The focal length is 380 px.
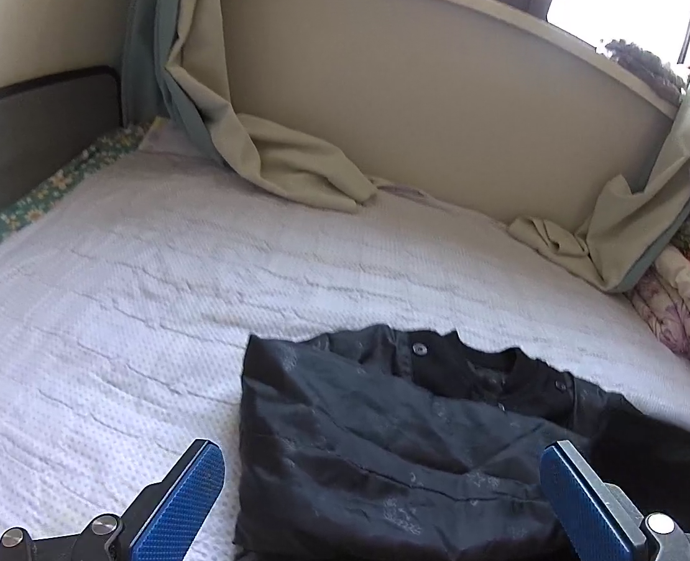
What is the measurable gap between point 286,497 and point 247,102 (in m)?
0.859

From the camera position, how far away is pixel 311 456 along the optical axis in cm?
23.5

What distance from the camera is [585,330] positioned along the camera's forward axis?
58.0 cm

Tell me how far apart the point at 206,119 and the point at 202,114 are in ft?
0.044

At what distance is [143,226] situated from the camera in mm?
542

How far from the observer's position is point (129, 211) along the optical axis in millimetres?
572

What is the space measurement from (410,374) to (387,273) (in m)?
0.231

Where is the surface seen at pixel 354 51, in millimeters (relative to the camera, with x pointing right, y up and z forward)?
(10, 518, 759)

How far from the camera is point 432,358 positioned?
38.6 centimetres

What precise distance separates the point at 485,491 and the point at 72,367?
395 mm

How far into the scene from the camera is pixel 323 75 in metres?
0.794

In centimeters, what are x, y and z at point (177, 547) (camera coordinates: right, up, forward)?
(-4.4, -6.3, 7.2)

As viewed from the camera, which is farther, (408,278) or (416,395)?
(408,278)

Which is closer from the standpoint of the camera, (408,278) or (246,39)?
(408,278)

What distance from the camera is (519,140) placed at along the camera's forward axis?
824mm

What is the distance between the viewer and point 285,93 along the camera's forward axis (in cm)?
82.0

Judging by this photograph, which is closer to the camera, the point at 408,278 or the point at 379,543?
the point at 379,543

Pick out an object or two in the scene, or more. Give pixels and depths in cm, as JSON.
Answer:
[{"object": "dark button-up jacket", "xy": [367, 410], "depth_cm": 28.4}, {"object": "white bed sheet", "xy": [143, 298], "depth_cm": 41.5}]
